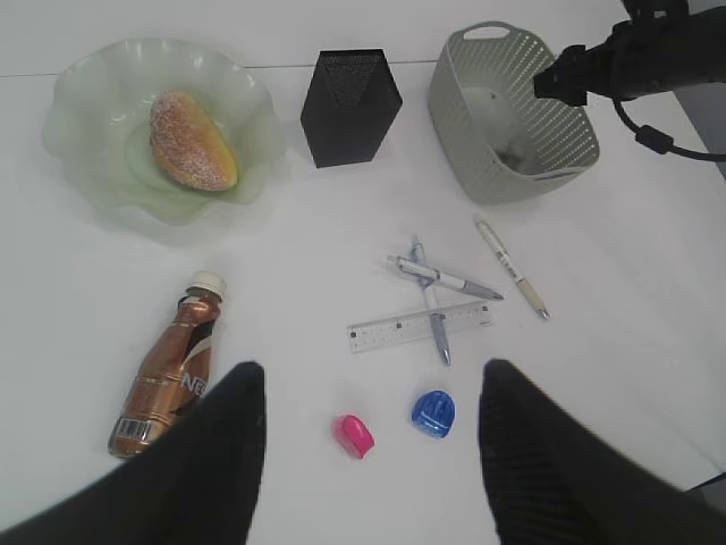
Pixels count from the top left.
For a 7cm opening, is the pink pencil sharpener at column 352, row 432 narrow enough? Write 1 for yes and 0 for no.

1

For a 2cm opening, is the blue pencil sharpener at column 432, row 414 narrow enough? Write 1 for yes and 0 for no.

0

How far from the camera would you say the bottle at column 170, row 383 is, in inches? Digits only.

18

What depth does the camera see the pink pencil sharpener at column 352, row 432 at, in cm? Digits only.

50

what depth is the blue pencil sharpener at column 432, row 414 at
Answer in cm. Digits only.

54

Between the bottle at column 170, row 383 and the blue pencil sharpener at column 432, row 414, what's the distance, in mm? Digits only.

246

